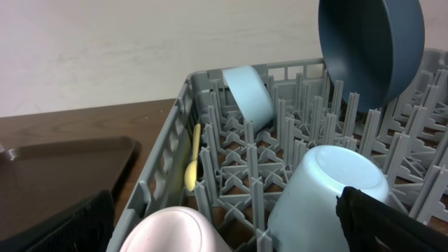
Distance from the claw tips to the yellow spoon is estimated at 0.22 m.
